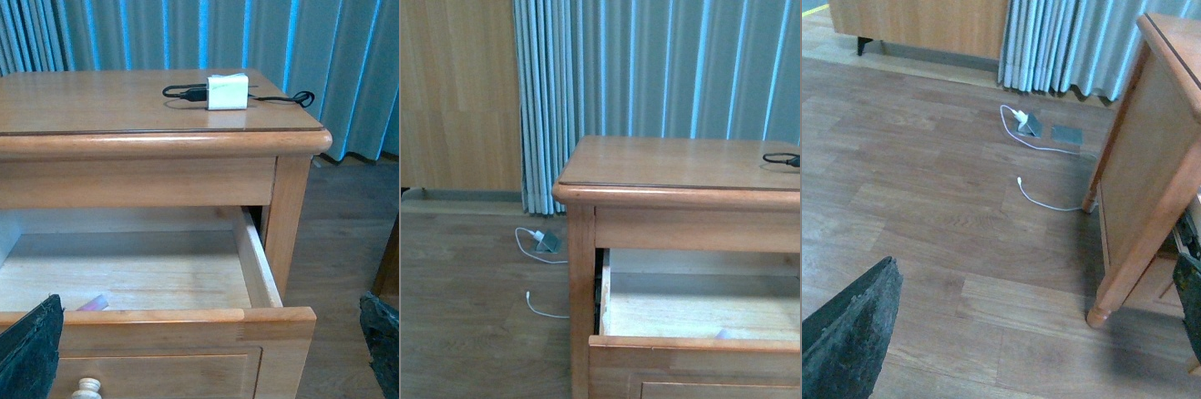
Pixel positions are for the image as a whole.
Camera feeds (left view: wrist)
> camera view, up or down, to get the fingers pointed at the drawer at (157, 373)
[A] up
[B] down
B
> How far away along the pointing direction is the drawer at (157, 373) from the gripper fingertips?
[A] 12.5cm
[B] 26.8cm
A
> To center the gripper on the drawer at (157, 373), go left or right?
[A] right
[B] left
B
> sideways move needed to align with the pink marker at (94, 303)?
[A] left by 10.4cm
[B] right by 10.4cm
A
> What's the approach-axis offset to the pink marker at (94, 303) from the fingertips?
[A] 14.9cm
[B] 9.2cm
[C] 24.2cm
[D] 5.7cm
C
